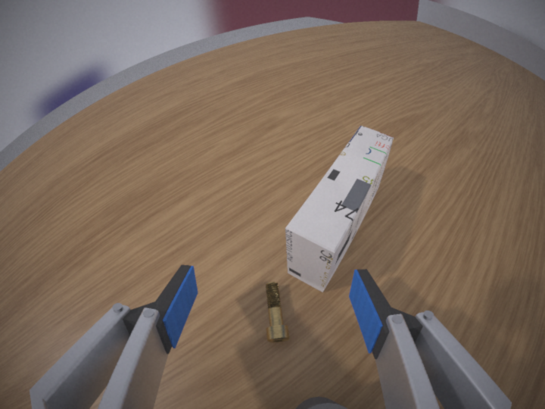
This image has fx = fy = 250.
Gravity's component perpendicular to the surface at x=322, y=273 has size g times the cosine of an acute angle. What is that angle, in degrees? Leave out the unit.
90

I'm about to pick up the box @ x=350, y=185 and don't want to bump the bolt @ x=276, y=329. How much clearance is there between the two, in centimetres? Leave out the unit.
1.1

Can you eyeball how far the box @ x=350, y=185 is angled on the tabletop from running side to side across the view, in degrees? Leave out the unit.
56

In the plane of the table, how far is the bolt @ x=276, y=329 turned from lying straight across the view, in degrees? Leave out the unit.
84

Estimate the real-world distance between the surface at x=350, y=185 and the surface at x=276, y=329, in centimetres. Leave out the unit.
8.6

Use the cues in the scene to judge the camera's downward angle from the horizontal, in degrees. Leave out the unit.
50

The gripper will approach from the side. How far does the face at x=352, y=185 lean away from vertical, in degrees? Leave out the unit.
90

